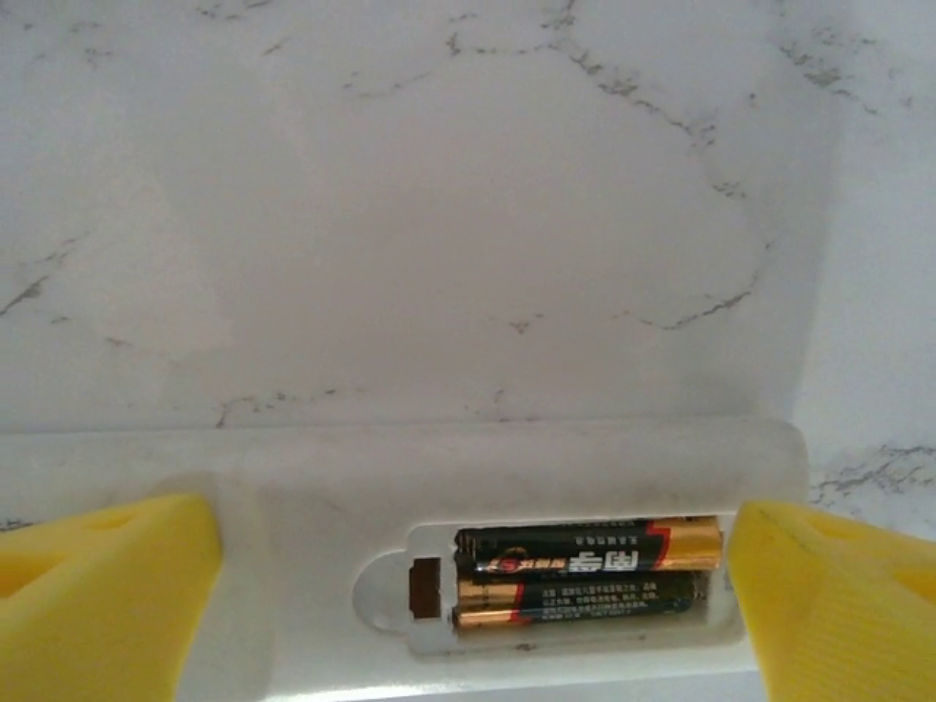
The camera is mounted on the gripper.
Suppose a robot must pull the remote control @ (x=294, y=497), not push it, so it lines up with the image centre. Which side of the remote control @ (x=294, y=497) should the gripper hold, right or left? right
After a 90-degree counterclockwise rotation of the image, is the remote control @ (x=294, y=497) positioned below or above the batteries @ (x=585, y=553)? below
